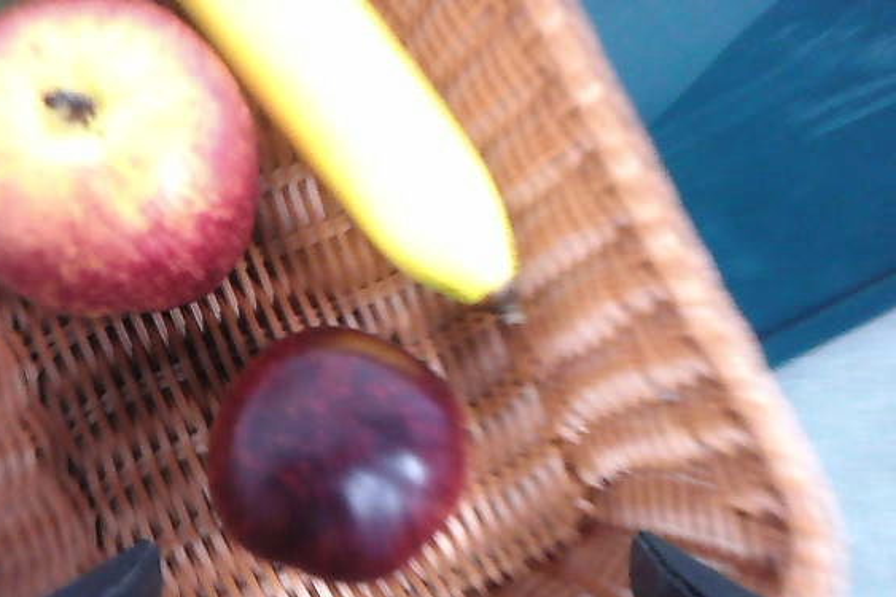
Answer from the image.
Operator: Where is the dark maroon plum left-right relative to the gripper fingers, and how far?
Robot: 0.5 inches to the left
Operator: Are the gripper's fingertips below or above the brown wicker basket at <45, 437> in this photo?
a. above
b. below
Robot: b
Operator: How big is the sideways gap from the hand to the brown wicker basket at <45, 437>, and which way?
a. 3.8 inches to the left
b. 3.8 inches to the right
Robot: a
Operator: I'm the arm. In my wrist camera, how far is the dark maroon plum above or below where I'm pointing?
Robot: 0.3 inches up
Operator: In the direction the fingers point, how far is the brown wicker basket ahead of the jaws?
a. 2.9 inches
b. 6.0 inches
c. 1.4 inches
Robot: a
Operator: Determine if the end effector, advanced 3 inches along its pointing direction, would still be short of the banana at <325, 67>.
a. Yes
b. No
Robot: a
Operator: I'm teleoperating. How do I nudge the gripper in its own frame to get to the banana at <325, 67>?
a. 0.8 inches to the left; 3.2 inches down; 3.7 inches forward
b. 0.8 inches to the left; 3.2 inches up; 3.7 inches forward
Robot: b
